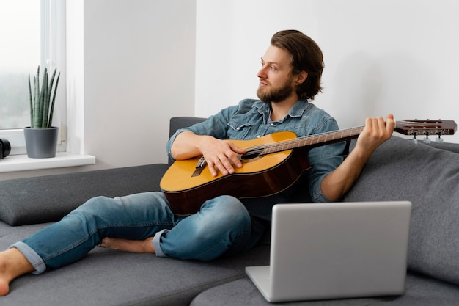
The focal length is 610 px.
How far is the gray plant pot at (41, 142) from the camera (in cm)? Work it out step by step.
Edges: (25, 140), (57, 140)
Real size ≈ 17.0 cm
Size in the image = 57 − 25 = 32 px
Depth = focal length × real size ÷ size in the image = 610 × 17.0 ÷ 32 = 324.1 cm
